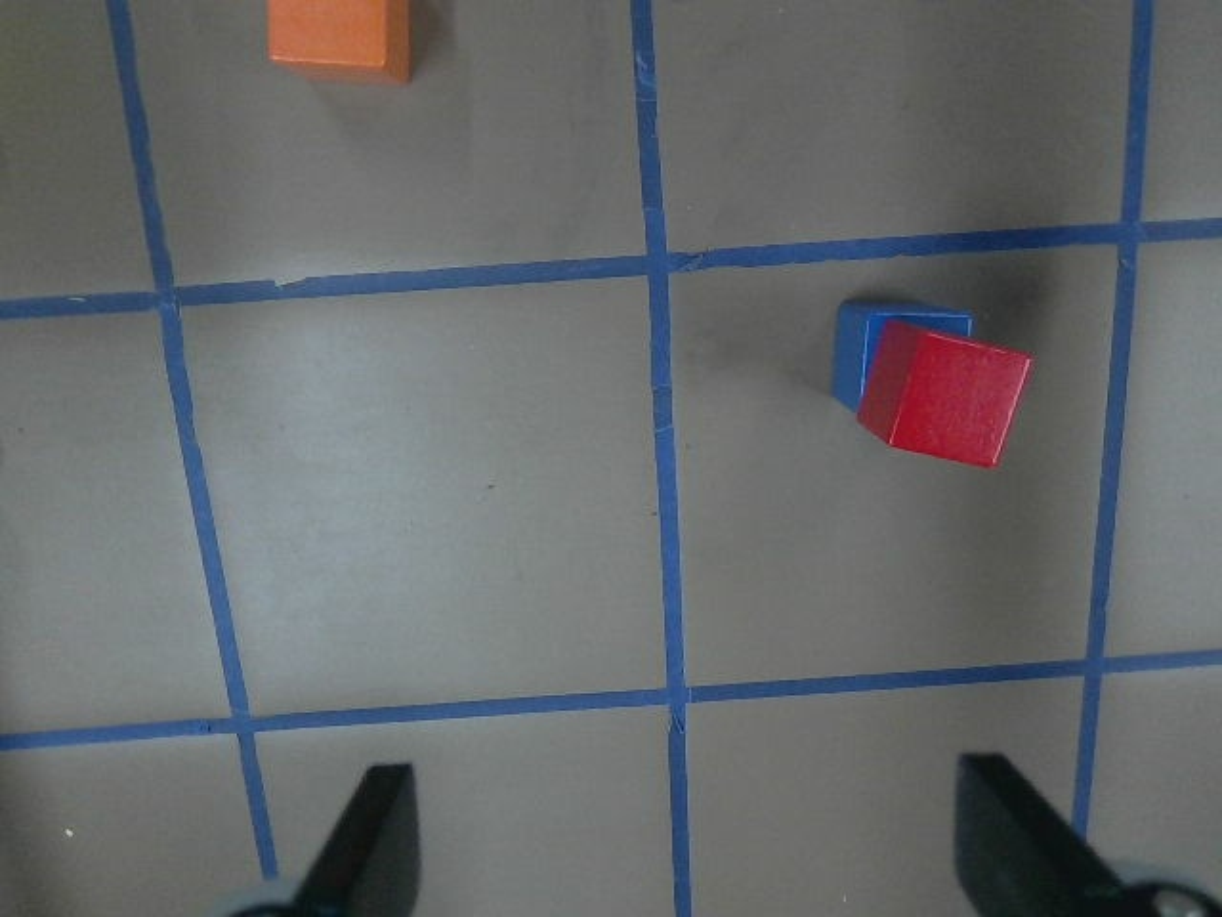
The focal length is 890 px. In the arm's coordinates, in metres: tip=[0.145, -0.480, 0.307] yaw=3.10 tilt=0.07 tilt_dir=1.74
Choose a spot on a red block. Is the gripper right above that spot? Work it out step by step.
Red block: at (944, 392)
Going straight down, the gripper lands at: (629, 459)
Gap right in the picture ≈ 0.127 m
Gap up in the picture ≈ 0.043 m
Picture right, in the arm's axes = (cos(yaw), sin(yaw)) = (cos(3.10), sin(3.10)) = (-0.999, 0.042)
Picture up, in the arm's axes = (-sin(yaw), cos(yaw)) = (-0.042, -0.999)
Move = gap right · picture right + gap up · picture up = 0.127 · (-0.999, 0.042) + 0.043 · (-0.042, -0.999) = (-0.129, -0.038) m
Goal = tip + move = (0.145, -0.480) + (-0.129, -0.038) = (0.016, -0.518) m
Length of the move = √((-0.129)² + (-0.038)²) = 0.134 m
Lined up (within 0.02 m)? 0.134 ≥ 0.02, so no
